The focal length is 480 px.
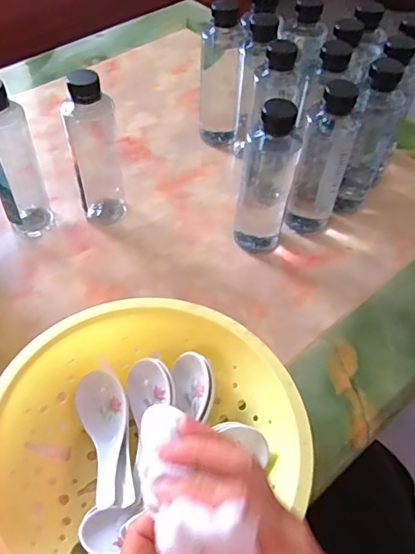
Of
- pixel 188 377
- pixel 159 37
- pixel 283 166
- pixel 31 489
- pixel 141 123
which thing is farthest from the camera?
pixel 159 37

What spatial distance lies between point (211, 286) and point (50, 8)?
795 mm

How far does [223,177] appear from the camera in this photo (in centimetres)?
65.5

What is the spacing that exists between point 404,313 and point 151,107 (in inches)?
18.64

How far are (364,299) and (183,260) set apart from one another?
20.5 centimetres

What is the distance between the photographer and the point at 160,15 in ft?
2.997

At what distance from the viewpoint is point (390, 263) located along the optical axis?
0.556 meters

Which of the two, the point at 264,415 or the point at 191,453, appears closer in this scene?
the point at 191,453

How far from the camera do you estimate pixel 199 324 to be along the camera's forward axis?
0.443 meters

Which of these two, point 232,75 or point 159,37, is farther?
point 159,37

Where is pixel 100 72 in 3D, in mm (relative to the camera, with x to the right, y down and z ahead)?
(-166, -318, 754)

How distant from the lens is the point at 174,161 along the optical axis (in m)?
0.659

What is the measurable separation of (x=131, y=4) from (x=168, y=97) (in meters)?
0.458

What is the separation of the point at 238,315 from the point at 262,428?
13.3 cm

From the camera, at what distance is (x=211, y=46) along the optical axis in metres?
0.603

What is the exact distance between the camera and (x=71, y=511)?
0.382 meters

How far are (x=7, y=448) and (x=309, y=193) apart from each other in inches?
16.48

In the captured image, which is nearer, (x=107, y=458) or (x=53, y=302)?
(x=107, y=458)

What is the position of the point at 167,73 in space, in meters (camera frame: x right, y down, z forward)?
(-0.066, -0.334, 0.802)

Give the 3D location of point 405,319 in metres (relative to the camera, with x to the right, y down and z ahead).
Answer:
(0.211, 0.046, 0.519)

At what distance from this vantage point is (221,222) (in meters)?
0.596

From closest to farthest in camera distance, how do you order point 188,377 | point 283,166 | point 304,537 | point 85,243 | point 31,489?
point 304,537 < point 31,489 < point 188,377 < point 283,166 < point 85,243

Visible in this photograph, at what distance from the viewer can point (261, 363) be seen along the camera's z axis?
16.20 inches
